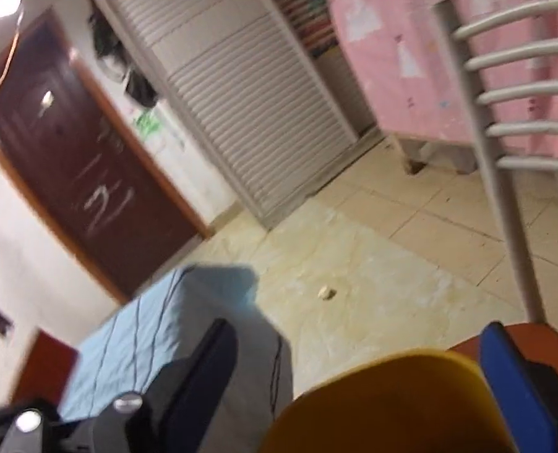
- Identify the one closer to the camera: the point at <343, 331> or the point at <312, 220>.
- The point at <343, 331>.
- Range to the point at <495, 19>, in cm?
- Approx. 25 centimeters.
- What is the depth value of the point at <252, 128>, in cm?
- Approx. 203 centimeters.
